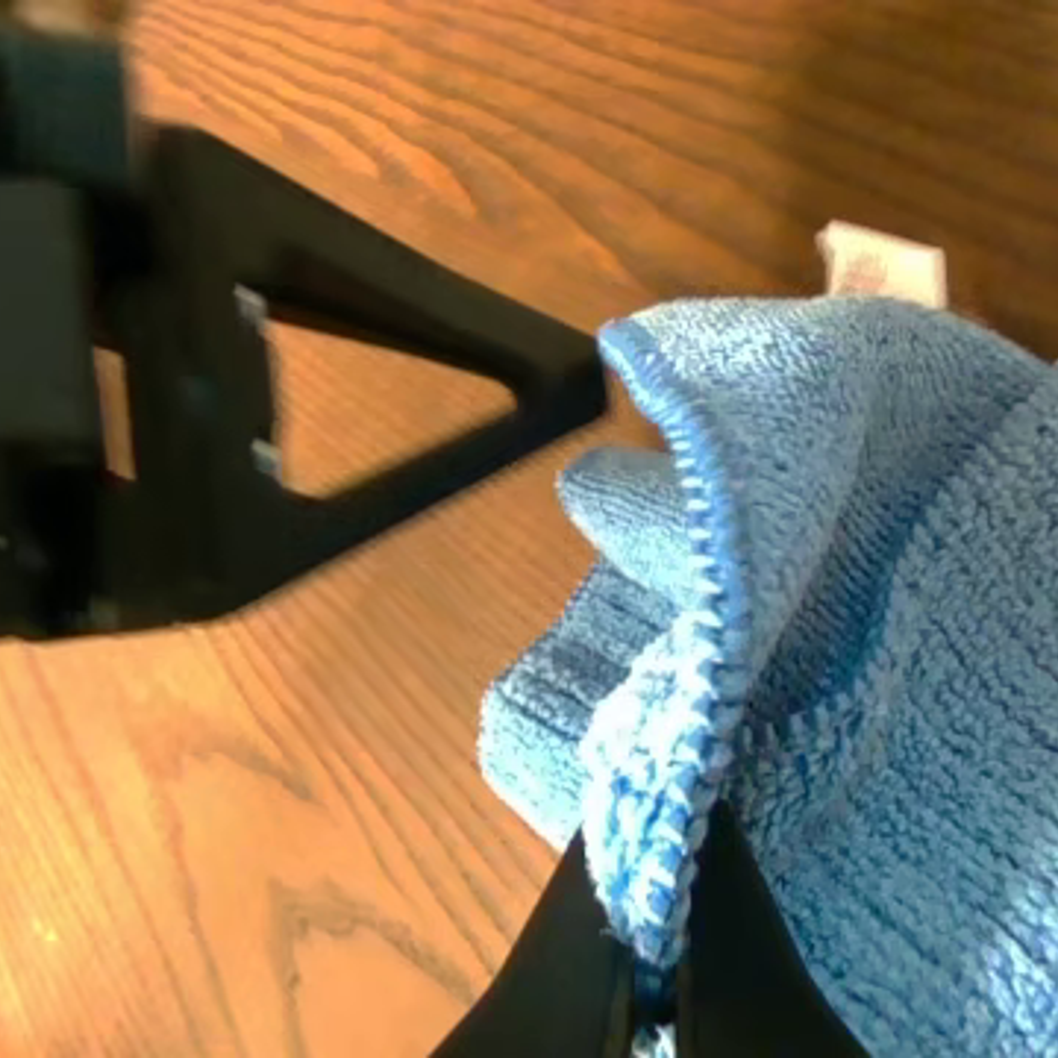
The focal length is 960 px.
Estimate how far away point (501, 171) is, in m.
0.313
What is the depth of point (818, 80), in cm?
25.3
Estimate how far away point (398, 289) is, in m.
0.146
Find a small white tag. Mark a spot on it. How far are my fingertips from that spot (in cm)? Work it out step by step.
Where the fingertips would meet: pixel (647, 874), depth ≈ 9.5 cm
Small white tag: pixel (889, 265), depth ≈ 22.8 cm
Forward = object depth - fingertip depth = 22.8 - 9.5 = 13.3 cm
Right of the fingertips ≈ 5.7 cm
Down from the fingertips ≈ -9.7 cm
Distance = √(forward² + right² + down²) = √(13.3² + 5.7² + (-9.7)²) = 17.4 cm
